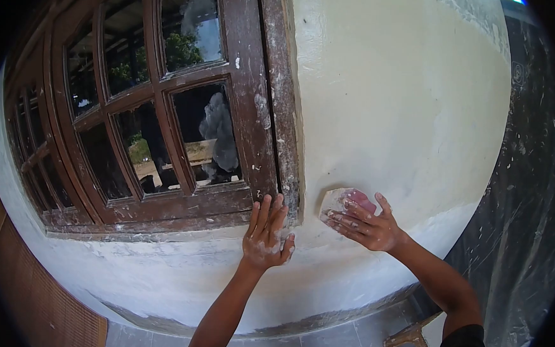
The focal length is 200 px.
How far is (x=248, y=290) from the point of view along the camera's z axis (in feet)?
1.134

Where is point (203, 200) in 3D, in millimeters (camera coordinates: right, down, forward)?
(-150, 53, 375)

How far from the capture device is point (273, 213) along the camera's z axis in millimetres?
347

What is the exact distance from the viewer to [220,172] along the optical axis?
14.42 inches

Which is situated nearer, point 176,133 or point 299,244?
point 176,133

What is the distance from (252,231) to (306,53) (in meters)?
0.323

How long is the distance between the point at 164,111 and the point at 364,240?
417 mm

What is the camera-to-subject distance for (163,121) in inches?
11.34

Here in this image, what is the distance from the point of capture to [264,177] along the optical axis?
0.369 meters

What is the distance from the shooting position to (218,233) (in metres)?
0.403

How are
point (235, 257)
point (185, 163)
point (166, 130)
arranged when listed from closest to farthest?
point (166, 130)
point (185, 163)
point (235, 257)

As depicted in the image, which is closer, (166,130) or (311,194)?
(166,130)

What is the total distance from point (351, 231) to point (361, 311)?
1.027 metres

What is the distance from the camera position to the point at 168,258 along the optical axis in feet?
1.345

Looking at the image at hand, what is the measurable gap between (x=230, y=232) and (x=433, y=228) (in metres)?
0.673

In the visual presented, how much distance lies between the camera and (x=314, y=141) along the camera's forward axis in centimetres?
30.7

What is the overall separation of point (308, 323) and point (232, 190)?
971 millimetres

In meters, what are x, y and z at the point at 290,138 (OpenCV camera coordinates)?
(0.022, -0.060, 0.334)

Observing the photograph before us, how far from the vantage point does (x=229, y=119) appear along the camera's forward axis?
31.7cm

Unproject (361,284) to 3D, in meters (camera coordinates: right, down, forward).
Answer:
(0.337, 0.447, 0.638)

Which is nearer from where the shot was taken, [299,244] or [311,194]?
[311,194]

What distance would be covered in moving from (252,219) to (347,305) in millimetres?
806

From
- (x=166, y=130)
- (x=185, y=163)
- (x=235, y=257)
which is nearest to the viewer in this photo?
(x=166, y=130)
